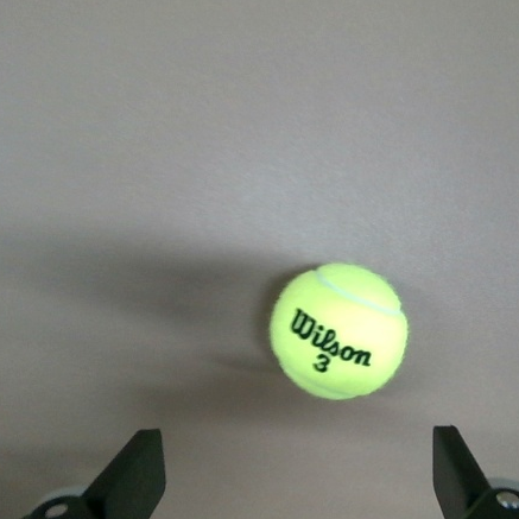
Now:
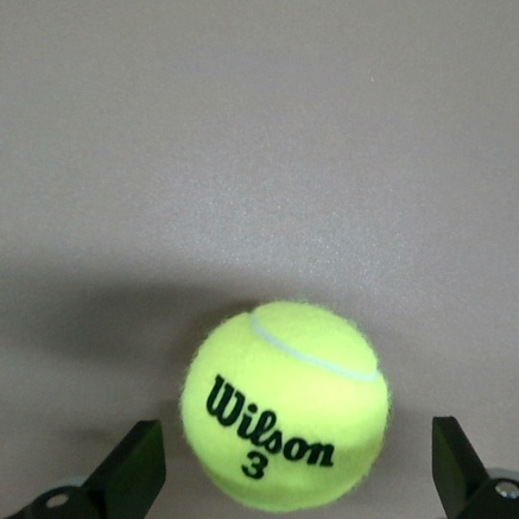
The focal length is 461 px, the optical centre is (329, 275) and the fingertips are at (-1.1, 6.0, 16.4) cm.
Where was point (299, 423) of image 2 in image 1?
[350, 338]
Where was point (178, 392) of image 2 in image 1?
[268, 321]
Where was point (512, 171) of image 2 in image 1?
[510, 167]
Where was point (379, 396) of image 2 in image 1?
[401, 326]
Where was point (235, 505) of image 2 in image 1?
[304, 395]
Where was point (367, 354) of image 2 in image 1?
[394, 298]
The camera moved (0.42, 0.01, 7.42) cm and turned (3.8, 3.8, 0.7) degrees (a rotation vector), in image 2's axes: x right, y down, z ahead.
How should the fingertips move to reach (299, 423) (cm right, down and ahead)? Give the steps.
Match in image 1: (350, 338)
Lens distortion: small
With the camera's turn undone = (350, 338) rotated by (-3.8, -3.8, -0.7) degrees = (320, 369)
Shift in y = 369 - 423 = -54 px
Pixels from centre = 369 - 275 = 94 px
Depth = (focal length * move down - pixels from centre * move ahead) / shift = (461 * 0.01 - 94 * 7.42) / (-54) = (4.61 - 697.48) / (-54) = -692.87 / (-54) = 12.8 cm
Right of the camera = (x - centre x) * depth / focal length = (299 - 329) * 12.8 / 461 = -0.8 cm
Down from the camera = (y - centre y) * depth / focal length = (423 - 275) * 12.8 / 461 = 4.1 cm
From the fingertips = (right, down, depth) - fingertips = (-0.8, 4.1, 12.8) - (-1.1, 6.0, 16.4) = (0.3, -1.9, -3.6) cm
Between the fingers? no
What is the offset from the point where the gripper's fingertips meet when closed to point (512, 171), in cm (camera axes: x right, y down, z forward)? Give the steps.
Match in image 1: (510, 167)
Lens distortion: small
With the camera's turn undone = (510, 167) rotated by (-3.8, -3.8, -0.7) degrees = (472, 199)
Shift in x = 472 - 512 = -40 px
Pixels from centre = 472 - 329 = 143 px
Depth = (focal length * move right - pixels from centre * move ahead) / shift = (461 * 0.42 - 143 * 7.42) / (-40) = (193.62 - 1061.06) / (-40) = -867.44 / (-40) = 21.7 cm
Right of the camera = (x - centre x) * depth / focal length = (512 - 329) * 21.7 / 461 = 8.6 cm
Down from the camera = (y - centre y) * depth / focal length = (171 - 275) * 21.7 / 461 = -4.9 cm
From the fingertips = (right, down, depth) - fingertips = (8.6, -4.9, 21.7) - (-1.1, 6.0, 16.4) = (9.7, -10.9, 5.3) cm
Between the fingers? no
